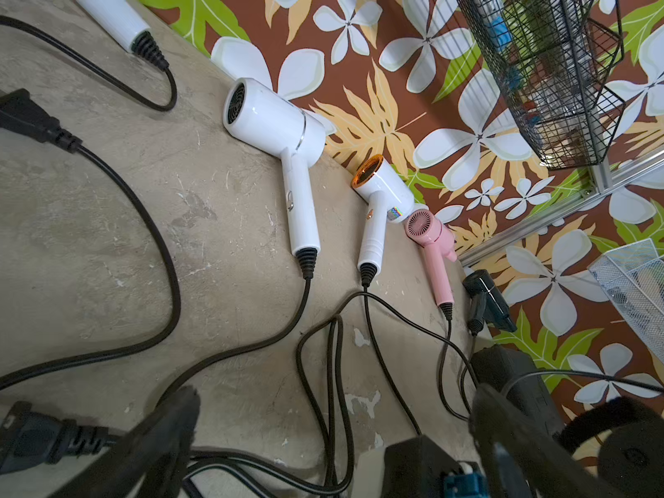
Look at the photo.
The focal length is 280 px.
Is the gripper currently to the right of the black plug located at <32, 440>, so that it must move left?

Yes.

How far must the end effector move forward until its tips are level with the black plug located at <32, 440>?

0.009 m.

